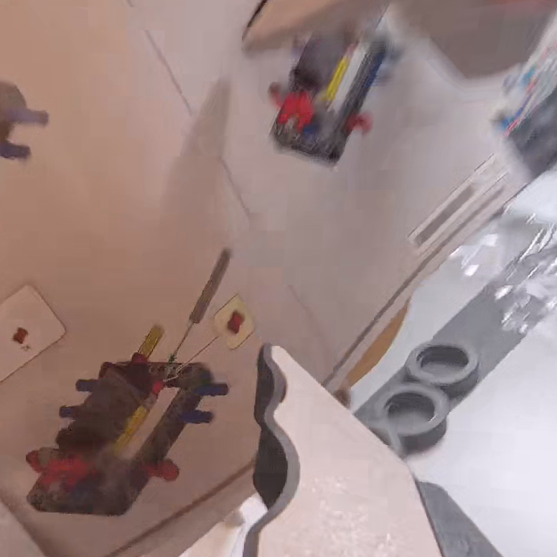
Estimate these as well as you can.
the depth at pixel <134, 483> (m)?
Approximately 0.178 metres.
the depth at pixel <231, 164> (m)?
Approximately 0.209 metres.
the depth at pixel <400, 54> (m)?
Approximately 0.257 metres.
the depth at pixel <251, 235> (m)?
Approximately 0.211 metres.
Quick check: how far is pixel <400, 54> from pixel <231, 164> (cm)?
Approximately 8.6 centimetres.
